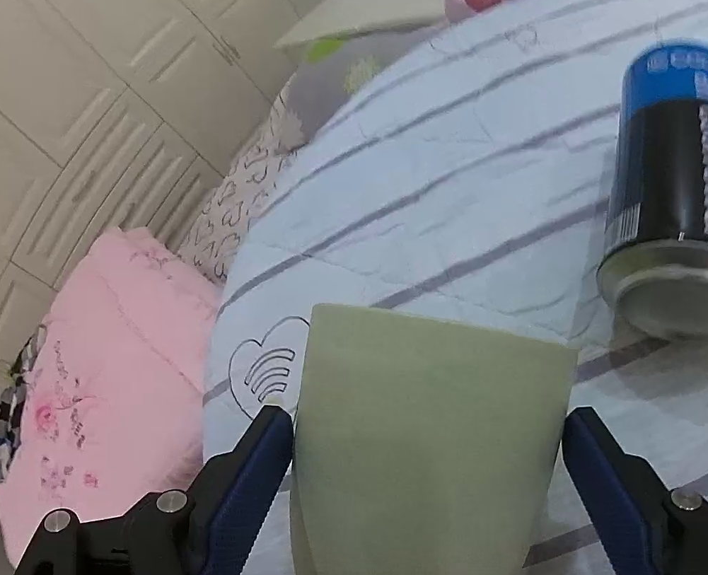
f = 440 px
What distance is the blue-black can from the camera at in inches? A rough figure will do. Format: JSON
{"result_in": 4}
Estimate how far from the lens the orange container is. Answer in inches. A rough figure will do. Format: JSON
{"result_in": null}
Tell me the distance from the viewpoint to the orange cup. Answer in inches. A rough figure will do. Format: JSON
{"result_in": null}
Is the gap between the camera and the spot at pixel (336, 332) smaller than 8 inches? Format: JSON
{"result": true}
